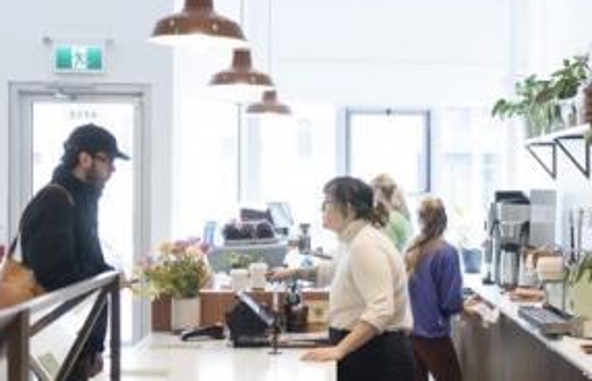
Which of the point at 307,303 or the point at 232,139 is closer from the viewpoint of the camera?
the point at 307,303

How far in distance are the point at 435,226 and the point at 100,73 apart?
3.10 m

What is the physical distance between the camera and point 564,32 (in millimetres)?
7245

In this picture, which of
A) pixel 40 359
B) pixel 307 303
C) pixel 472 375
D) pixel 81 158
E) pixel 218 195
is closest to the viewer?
pixel 40 359

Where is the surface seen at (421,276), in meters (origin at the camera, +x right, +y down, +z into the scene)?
(0.65, 0.45, 5.65)

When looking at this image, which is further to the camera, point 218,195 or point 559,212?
point 218,195

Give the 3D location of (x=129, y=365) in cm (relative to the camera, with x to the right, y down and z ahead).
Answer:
(-66, 70, 431)

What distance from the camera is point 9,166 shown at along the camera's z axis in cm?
775

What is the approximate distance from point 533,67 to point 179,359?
5010 mm

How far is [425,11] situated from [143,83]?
2855 mm

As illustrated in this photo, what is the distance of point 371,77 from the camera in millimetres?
9452

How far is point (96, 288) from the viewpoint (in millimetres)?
2645

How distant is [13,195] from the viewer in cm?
775

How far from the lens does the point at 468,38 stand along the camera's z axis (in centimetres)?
945

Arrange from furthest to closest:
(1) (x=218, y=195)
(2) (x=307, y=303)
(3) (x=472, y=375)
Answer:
(1) (x=218, y=195) → (3) (x=472, y=375) → (2) (x=307, y=303)

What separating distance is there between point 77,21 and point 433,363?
368 centimetres

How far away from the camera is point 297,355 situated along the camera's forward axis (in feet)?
14.9

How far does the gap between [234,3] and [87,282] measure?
692 centimetres

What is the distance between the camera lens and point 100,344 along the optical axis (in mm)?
3835

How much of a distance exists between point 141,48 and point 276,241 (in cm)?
180

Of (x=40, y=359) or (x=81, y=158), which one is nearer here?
(x=40, y=359)

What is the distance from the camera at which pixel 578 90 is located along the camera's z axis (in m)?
6.14

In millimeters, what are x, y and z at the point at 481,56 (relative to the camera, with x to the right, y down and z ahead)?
(1589, -1137, 9437)
